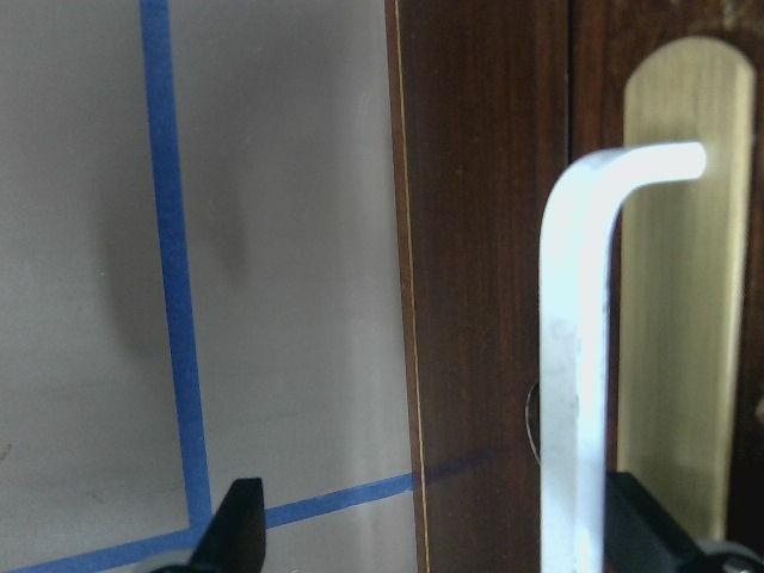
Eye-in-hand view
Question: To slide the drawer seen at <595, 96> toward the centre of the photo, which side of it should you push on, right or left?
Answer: Right

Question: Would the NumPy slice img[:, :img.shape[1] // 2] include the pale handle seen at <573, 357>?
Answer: No

